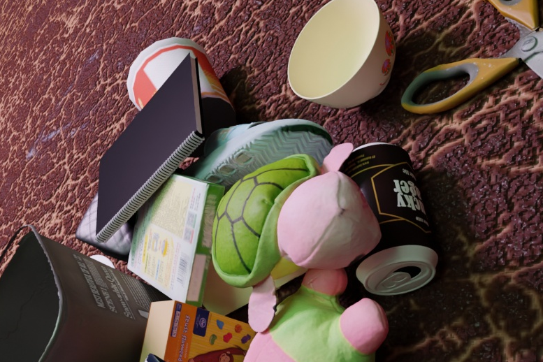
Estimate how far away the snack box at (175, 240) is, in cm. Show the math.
Edge pixels: (186, 176), (163, 293)
Physical size ≈ 13.6 cm
Size in the image = √((186 - 163)² + (293 - 176)²) = 119 px
Focal length ≈ 640 px
Distance from the camera = focal length × physical size / size in the image = 640 × 13.6 / 119 = 73.1 cm
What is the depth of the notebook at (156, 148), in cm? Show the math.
Edge pixels: (193, 56), (100, 242)
Physical size ≈ 25.0 cm
Size in the image = √((193 - 100)² + (242 - 56)²) = 208 px
Distance from the camera = focal length × physical size / size in the image = 640 × 25.0 / 208 = 76.9 cm
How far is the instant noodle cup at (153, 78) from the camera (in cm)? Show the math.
Edge pixels: (157, 41), (206, 138)
Physical size ≈ 14.6 cm
Size in the image = √((206 - 157)² + (138 - 41)²) = 109 px
Distance from the camera = focal length × physical size / size in the image = 640 × 14.6 / 109 = 85.7 cm
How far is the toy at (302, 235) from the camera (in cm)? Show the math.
Edge pixels: (219, 276), (359, 187)
Physical size ≈ 14.8 cm
Size in the image = √((359 - 219)² + (276 - 187)²) = 166 px
Distance from the camera = focal length × physical size / size in the image = 640 × 14.8 / 166 = 57.1 cm
